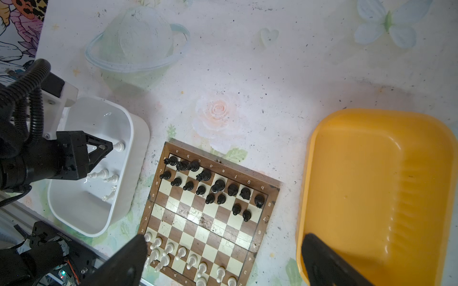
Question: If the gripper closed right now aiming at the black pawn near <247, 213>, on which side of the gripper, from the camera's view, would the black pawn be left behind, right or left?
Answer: right

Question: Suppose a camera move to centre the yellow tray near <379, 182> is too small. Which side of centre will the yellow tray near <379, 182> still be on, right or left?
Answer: right

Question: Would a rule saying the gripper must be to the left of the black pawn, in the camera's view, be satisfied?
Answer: yes

